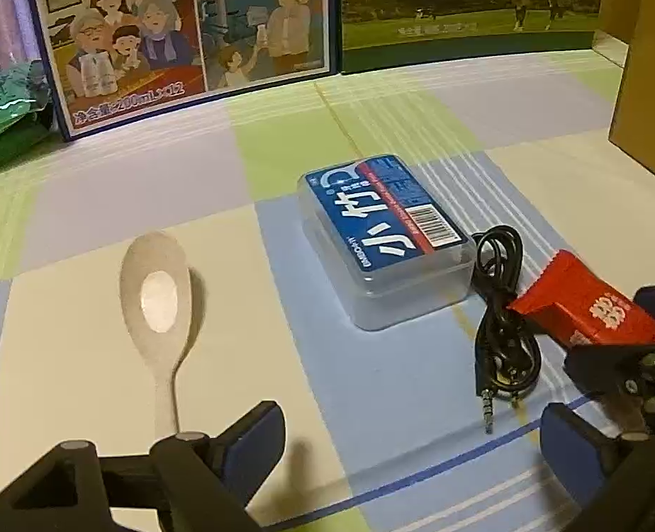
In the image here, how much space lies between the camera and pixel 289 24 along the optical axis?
37.2 centimetres

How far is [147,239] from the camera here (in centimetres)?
23.2

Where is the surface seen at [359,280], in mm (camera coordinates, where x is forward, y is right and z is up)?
(203, 12, -5)

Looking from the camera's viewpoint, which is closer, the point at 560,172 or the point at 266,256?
the point at 266,256

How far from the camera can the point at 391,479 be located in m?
0.17

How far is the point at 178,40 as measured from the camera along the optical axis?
35.1 cm

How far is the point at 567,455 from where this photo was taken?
0.11 metres

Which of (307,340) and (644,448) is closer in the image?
(644,448)

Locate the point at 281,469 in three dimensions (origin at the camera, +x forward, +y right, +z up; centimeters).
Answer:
(17.6, -1.8, -7.1)

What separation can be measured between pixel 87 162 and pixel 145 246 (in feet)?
0.50

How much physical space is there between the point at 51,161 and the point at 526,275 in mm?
329

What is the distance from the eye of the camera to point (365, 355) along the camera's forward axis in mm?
210

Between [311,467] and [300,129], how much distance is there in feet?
0.77

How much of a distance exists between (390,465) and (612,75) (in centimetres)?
41.5

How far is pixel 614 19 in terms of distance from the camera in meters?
0.62

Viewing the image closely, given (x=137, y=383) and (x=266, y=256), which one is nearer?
(x=137, y=383)

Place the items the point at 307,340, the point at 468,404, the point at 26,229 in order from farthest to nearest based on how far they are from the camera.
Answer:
1. the point at 26,229
2. the point at 307,340
3. the point at 468,404

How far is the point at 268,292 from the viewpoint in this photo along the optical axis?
0.24m

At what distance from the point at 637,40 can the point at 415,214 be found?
0.650 ft

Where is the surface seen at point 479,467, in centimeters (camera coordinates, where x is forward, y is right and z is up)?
(16.9, 5.1, -7.0)

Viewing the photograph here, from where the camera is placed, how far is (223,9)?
347 mm

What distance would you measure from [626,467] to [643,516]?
0.67 inches

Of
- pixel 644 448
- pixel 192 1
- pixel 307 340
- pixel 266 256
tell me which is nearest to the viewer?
pixel 644 448
